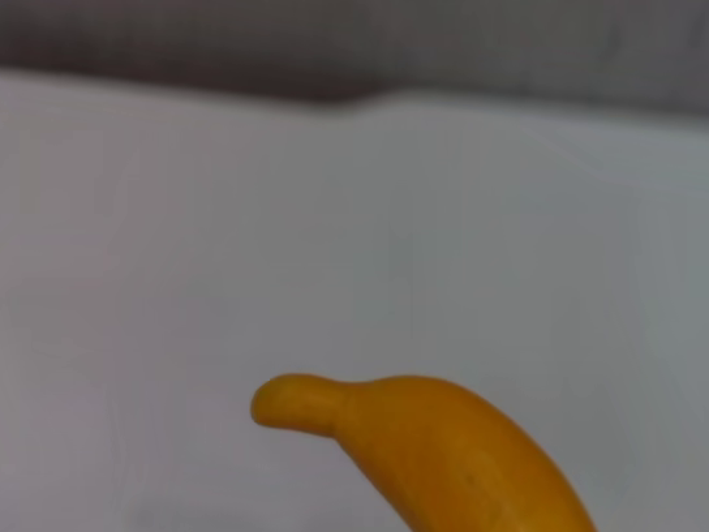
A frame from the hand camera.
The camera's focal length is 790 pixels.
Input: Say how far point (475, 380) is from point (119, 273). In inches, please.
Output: 6.9 in
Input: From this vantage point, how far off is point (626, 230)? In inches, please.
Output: 16.2 in
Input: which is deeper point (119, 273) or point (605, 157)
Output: point (605, 157)
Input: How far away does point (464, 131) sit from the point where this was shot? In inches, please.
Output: 18.0 in
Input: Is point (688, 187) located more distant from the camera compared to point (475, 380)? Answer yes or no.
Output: yes
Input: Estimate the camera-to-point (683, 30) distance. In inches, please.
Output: 17.1 in
